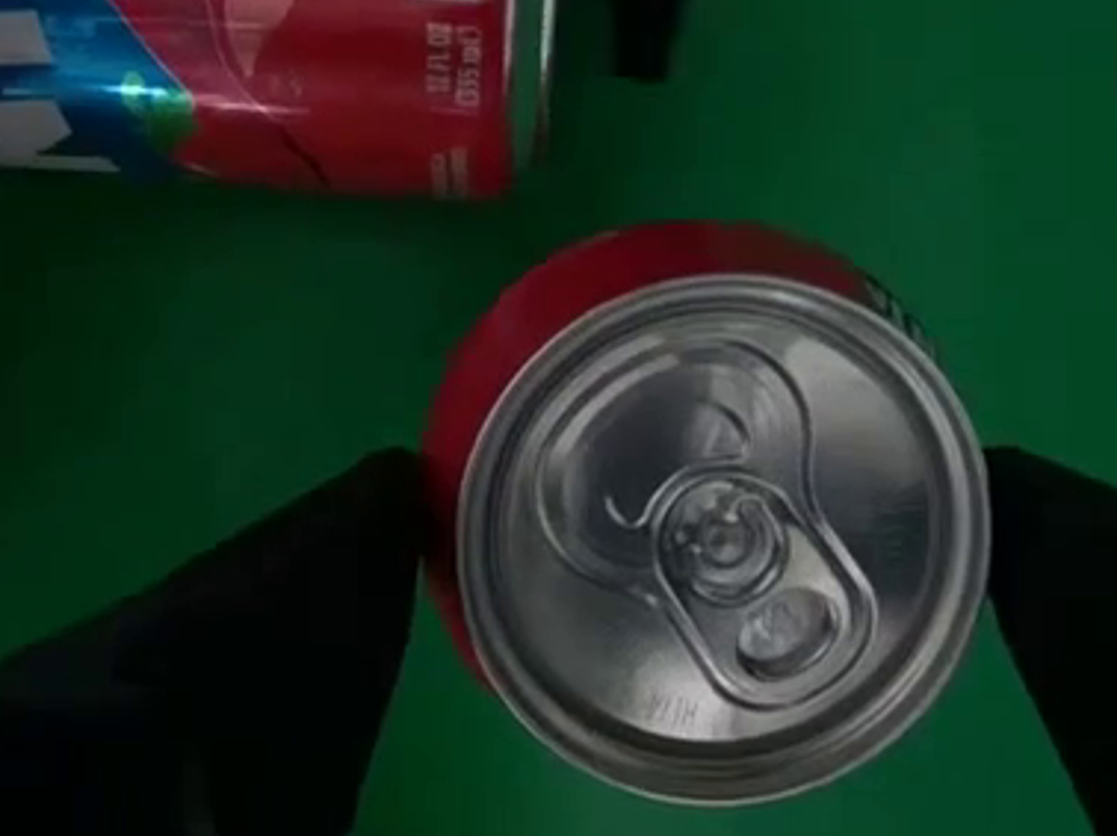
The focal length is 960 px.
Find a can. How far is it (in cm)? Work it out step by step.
Pixel: (707, 482)
Edges: (439, 525), (985, 499)
Size in pixels = √((985 - 439)² + (525 - 499)²) = 547 px
True size ≈ 5.6 cm
Distance = focal length × true size / size in pixels = 960 × 5.6 / 547 = 9.8 cm
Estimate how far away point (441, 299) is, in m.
0.209
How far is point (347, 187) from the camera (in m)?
0.174
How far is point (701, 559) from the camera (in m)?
0.098
